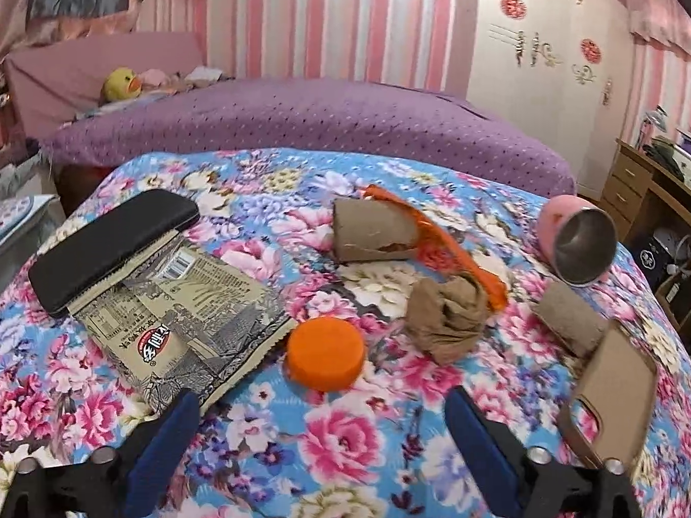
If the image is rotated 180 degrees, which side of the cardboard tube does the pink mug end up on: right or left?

left

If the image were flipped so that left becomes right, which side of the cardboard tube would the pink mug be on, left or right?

left

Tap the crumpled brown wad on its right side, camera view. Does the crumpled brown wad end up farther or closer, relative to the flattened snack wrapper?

closer

